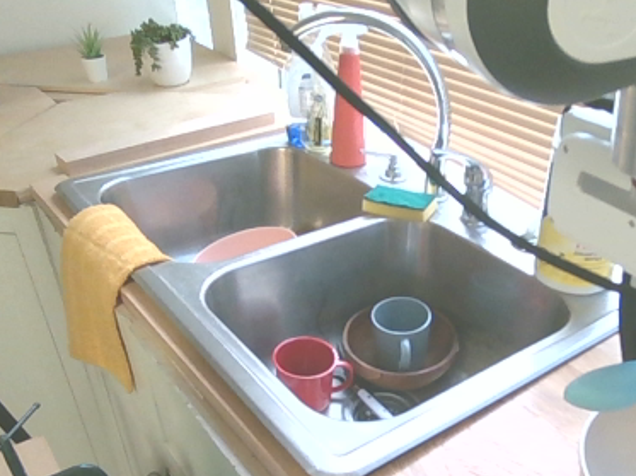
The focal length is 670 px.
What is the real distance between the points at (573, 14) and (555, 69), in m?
0.020
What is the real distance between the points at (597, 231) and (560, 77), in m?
0.180
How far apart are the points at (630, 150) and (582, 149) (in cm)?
7.1
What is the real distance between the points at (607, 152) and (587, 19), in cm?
15.4
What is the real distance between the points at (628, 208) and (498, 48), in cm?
17.1
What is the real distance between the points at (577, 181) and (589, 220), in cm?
2.6
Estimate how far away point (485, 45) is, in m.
0.263
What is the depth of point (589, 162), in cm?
40.9
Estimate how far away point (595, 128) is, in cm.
40.2
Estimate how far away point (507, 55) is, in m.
0.262
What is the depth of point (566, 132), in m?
0.418
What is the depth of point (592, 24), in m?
0.250
